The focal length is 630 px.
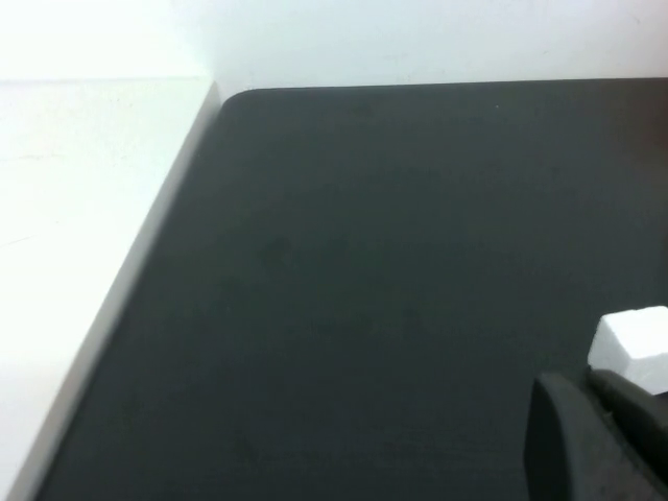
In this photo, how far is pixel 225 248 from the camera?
1.258 feet

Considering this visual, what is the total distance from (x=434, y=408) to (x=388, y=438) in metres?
0.027

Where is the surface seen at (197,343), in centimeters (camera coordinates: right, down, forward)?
(-6.8, 4.1, 32.7)

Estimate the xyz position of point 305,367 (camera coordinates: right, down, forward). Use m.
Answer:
(-0.012, 0.051, 0.312)

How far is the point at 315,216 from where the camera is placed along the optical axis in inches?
15.96

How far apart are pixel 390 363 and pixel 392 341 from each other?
0.58 inches

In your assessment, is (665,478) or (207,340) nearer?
(665,478)

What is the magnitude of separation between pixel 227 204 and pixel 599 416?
1.141ft

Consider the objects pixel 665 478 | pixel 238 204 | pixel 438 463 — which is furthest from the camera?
pixel 238 204

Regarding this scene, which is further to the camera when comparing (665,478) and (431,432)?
(431,432)

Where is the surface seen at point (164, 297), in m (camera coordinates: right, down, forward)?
(-0.092, 0.019, 0.353)

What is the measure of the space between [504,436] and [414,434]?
0.039 meters

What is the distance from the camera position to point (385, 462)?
0.893 ft

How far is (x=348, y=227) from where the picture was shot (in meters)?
0.396

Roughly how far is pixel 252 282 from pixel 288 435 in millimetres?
105

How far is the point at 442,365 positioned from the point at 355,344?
0.044m

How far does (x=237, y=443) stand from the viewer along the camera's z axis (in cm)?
28.2

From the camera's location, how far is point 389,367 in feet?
1.020

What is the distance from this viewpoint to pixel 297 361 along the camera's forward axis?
31.5 centimetres

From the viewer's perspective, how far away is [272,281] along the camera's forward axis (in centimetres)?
36.0

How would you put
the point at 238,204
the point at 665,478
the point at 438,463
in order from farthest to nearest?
the point at 238,204, the point at 438,463, the point at 665,478

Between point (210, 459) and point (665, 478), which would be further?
point (210, 459)

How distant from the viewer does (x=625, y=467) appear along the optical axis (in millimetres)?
80
